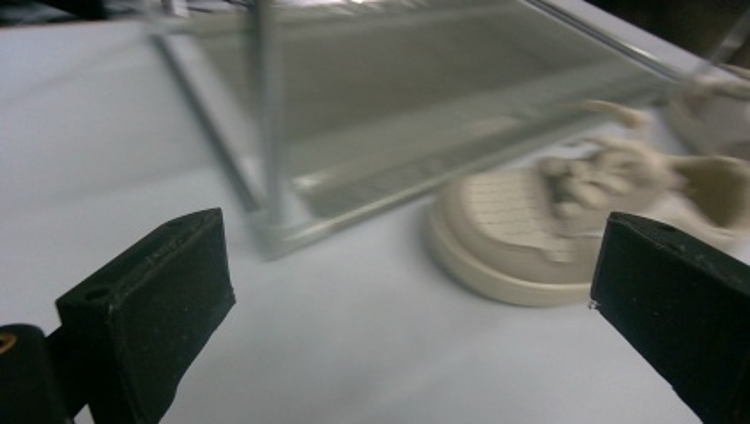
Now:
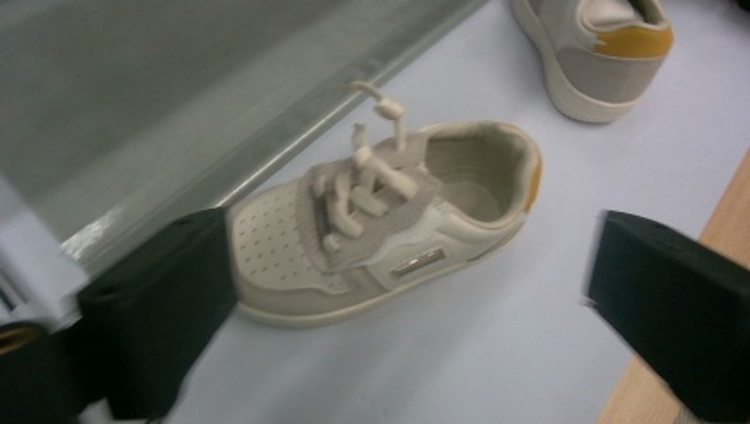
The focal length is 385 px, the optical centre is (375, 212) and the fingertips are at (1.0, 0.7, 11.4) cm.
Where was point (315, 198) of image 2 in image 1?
[546, 177]
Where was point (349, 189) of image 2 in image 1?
[586, 171]
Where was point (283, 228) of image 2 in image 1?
[512, 195]
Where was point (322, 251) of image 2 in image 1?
[555, 216]
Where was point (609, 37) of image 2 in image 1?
out of view
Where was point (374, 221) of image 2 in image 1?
[612, 198]
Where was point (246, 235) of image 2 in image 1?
[476, 195]
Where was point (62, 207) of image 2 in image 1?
[293, 156]
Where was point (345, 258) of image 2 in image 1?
[580, 225]
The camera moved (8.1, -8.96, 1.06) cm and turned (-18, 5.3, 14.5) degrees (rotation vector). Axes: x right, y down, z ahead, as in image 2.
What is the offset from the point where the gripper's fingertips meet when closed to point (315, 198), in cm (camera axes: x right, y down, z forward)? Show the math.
Same point in image 1: (546, 177)
Lens distortion: small
Corrected for the turn = (546, 177) rotated by (18, -5.3, -14.5) degrees = (489, 10)
Shift in y = 10 - 198 = -188 px
Pixels from centre = 10 - 212 = -202 px
Depth = (focal length × move down - pixels from centre × move ahead) / shift = (385 × (-8.96) - (-202) × 1.06) / (-188) = (-3449.6 - (-214.12)) / (-188) = -3235.48 / (-188) = 17.2 cm
Right of the camera = (x - centre x) × depth / focal length = (315 - 375) × 17.2 / 385 = -2.7 cm
Down from the camera = (y - centre y) × depth / focal length = (198 - 212) × 17.2 / 385 = -0.6 cm
From the fingertips = (right, down, depth) - fingertips = (-2.7, -0.6, 17.2) - (1.0, 0.7, 11.4) = (-3.7, -1.3, 5.8) cm
Would closing now pinch that exact spot? no
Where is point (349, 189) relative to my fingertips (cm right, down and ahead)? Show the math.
Same point in image 1: (586, 171)
Lens distortion: small
Corrected for the turn = (586, 171) rotated by (18, -5.3, -14.5) degrees = (528, -7)
Shift in y = -7 - 189 = -196 px
Pixels from centre = -7 - 212 = -219 px
Depth = (focal length × move down - pixels from centre × move ahead) / shift = (385 × (-8.96) - (-219) × 1.06) / (-196) = (-3449.6 - (-232.14)) / (-196) = -3217.46 / (-196) = 16.4 cm
Right of the camera = (x - centre x) × depth / focal length = (349 - 375) × 16.4 / 385 = -1.1 cm
Down from the camera = (y - centre y) × depth / focal length = (189 - 212) × 16.4 / 385 = -1.0 cm
From the fingertips = (right, down, depth) - fingertips = (-1.1, -1.0, 16.4) - (1.0, 0.7, 11.4) = (-2.1, -1.7, 5.0) cm
Would closing now pinch that exact spot? no
